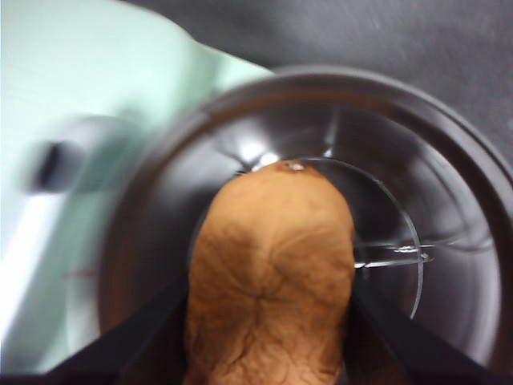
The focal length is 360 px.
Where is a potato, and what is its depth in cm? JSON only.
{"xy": [273, 262], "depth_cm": 8.5}
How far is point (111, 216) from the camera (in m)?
0.137
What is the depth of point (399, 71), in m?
0.260
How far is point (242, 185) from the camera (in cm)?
9.3
